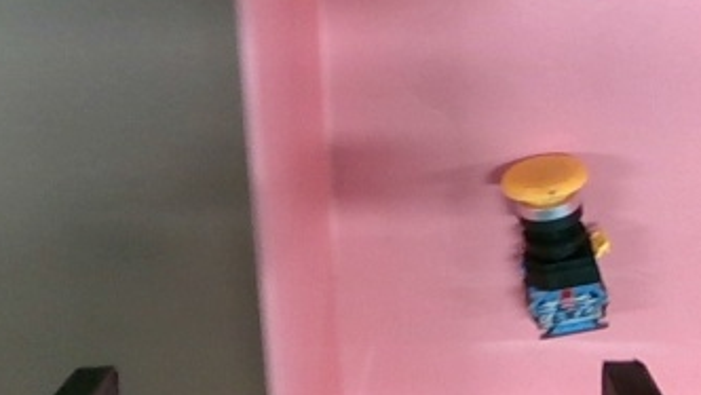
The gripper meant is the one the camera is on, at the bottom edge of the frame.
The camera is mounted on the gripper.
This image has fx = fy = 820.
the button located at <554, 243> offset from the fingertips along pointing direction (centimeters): 20.1
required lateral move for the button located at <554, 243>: right
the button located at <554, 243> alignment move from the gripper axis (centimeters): 7.5 to the right; 3.7 down
